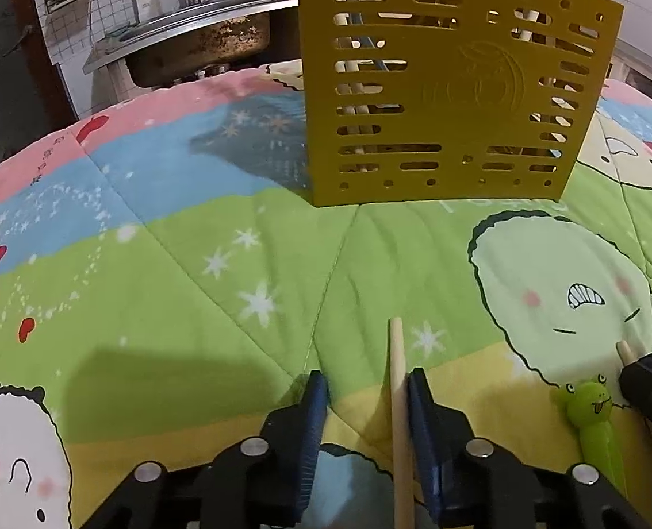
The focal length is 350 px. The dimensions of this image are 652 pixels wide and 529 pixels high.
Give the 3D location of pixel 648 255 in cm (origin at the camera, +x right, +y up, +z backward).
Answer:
(19.0, 1.1, -14.7)

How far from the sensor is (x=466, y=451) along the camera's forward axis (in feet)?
0.231

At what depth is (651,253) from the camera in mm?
147

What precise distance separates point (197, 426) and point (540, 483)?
0.111m

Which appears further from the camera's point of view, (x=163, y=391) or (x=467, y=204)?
(x=467, y=204)

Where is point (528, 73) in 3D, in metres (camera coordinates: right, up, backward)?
(0.089, 0.091, -0.126)

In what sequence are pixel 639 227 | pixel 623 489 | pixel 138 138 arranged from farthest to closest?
pixel 138 138 > pixel 639 227 > pixel 623 489

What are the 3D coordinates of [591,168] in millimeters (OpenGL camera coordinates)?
(189, 76, -199)

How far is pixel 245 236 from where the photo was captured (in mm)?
168

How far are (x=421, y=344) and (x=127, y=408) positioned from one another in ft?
0.392

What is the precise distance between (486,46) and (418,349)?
0.425 ft

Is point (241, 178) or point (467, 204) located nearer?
point (467, 204)

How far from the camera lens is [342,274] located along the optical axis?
15.0cm

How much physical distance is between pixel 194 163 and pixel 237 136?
3.5 cm

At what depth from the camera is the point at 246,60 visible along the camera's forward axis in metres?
0.948

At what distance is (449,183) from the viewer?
176mm

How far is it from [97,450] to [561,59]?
262mm

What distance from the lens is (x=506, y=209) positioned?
0.173 metres

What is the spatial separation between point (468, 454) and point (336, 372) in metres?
0.062

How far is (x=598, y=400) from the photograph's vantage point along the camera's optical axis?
0.308 ft

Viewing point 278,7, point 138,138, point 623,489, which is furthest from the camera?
point 278,7

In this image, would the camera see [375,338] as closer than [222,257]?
Yes

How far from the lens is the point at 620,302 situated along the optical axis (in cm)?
12.9
